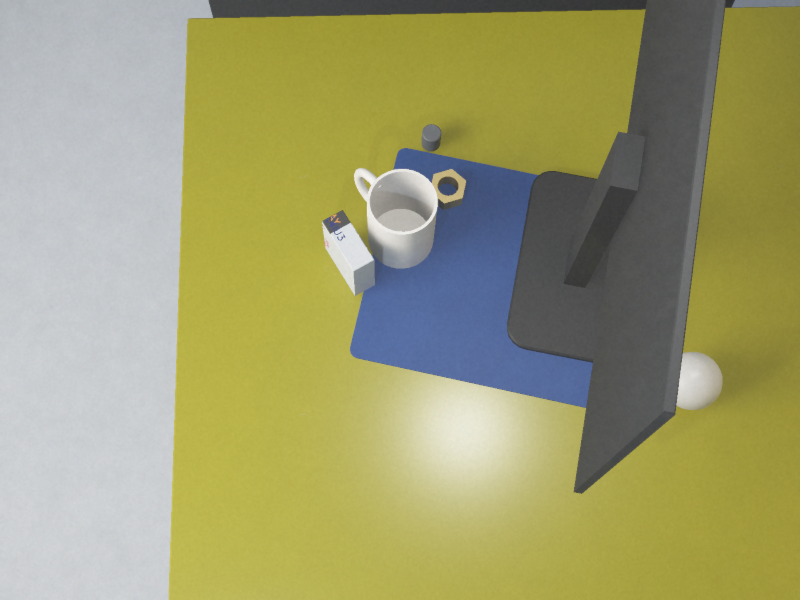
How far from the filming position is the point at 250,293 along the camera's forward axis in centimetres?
124.7

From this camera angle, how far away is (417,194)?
1.22 m

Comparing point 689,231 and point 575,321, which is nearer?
point 689,231

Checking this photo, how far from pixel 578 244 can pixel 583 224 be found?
24 millimetres

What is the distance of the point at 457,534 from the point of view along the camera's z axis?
1.17 meters

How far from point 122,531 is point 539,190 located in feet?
3.64

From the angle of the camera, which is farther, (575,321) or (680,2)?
(575,321)

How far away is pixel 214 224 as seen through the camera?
127.2 centimetres

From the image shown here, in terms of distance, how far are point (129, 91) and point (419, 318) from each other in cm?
125.8

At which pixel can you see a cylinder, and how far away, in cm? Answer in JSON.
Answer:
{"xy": [431, 137], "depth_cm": 127.9}

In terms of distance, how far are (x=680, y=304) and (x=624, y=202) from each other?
0.30 meters

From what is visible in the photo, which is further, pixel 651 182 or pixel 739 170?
pixel 739 170

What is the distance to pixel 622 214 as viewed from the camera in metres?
1.04

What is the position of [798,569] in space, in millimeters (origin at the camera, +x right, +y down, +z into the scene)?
(421, 284, 1159)

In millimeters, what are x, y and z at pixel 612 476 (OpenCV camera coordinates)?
(230, 191, 1187)

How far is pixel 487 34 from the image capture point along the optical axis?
1.36 meters

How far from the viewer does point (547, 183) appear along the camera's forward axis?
1.28 metres

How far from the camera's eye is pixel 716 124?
132.2cm

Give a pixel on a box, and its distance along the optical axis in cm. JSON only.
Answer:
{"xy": [349, 252], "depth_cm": 117.2}
